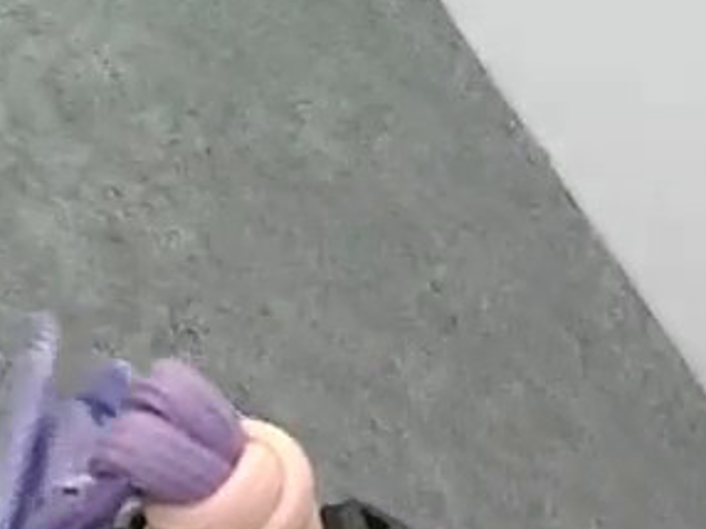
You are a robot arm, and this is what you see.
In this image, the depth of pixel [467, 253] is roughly 526 millimetres.
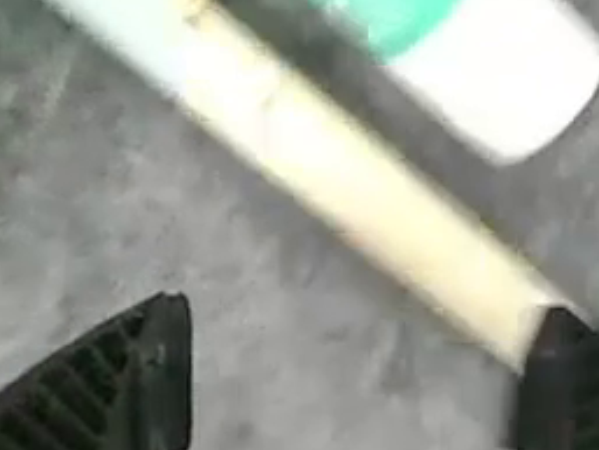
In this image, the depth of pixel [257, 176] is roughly 160 millimetres.
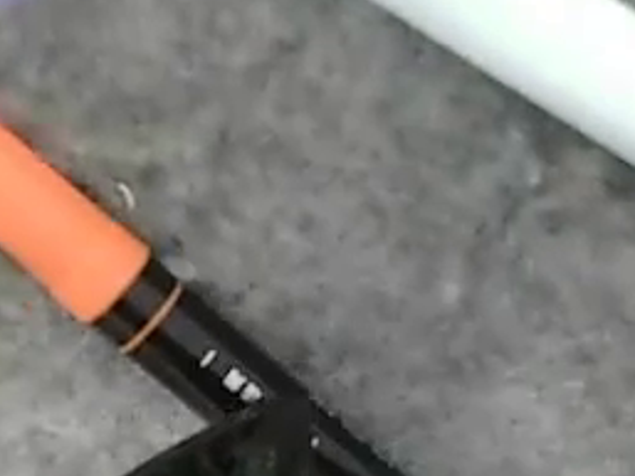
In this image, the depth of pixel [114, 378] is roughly 134 millimetres.
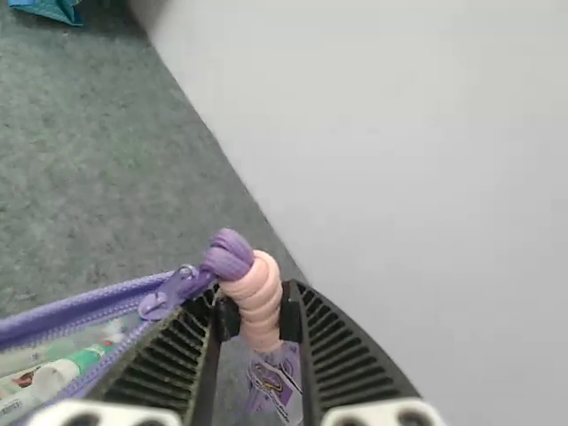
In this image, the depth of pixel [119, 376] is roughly 83 millimetres.
